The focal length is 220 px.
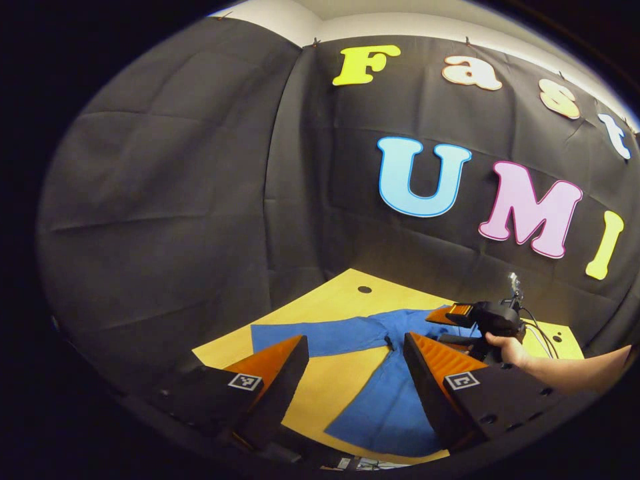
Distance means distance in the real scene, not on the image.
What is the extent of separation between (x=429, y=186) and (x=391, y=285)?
43.9 centimetres

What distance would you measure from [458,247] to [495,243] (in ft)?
0.439

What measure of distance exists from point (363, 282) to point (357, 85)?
2.943ft

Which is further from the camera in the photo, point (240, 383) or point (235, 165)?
point (235, 165)

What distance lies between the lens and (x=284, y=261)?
920 millimetres

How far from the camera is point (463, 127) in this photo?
0.477m

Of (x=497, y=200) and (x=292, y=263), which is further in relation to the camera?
(x=292, y=263)

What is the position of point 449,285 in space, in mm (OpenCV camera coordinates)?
(468, 190, 656)

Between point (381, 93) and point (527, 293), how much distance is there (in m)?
0.998

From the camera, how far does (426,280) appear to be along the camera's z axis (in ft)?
2.316

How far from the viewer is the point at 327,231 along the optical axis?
905mm

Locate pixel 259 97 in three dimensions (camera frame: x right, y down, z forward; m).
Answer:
(-0.274, -0.647, 0.652)

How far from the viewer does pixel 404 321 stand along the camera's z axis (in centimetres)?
51.0

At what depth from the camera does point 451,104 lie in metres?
0.465

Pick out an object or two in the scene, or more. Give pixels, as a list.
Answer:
- blue garment (389,399)
- yellow table (327,310)

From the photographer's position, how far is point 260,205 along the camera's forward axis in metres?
0.799

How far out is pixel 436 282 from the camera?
2.244 feet

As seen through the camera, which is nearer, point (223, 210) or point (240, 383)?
point (240, 383)
